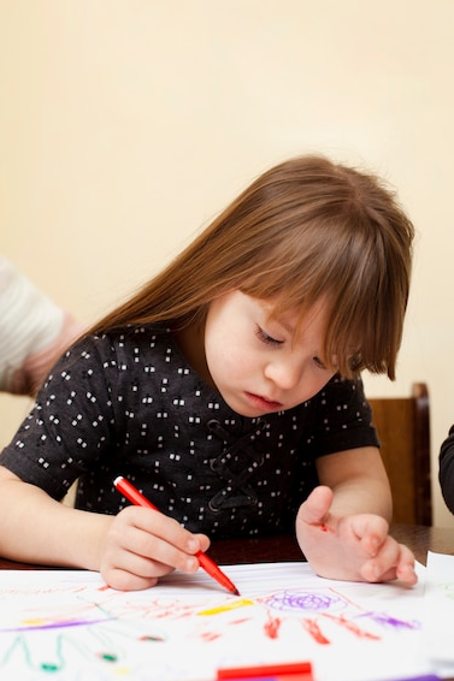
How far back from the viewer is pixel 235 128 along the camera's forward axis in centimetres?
136

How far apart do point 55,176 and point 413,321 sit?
64 cm

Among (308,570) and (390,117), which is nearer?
(308,570)

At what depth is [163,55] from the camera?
4.58ft

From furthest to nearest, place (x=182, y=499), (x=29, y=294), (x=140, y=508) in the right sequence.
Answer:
(x=29, y=294), (x=182, y=499), (x=140, y=508)

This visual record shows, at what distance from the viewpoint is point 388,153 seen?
1283mm

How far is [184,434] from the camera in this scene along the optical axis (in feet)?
2.45

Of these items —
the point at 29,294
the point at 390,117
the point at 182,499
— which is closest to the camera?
the point at 182,499

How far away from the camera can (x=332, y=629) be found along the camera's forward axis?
1.47 ft

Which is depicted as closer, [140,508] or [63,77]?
[140,508]

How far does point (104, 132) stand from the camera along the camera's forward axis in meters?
1.43

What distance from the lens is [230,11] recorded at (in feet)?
4.45

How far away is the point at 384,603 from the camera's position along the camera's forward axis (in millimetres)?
507

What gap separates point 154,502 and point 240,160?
0.74m

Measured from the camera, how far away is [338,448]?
0.79 m

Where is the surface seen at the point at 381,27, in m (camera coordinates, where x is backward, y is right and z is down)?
(-1.29, 0.23, -0.46)

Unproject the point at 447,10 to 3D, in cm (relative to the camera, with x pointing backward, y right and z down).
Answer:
(-125, 32, -48)

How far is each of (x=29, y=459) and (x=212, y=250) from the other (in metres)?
0.22

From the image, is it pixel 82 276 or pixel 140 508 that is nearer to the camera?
pixel 140 508

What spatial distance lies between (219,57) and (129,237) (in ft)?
1.05

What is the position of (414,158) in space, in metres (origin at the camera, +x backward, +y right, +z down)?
(-1.27, 0.27, -0.27)

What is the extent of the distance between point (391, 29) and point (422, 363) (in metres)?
0.50

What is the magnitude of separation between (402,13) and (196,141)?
1.19 ft
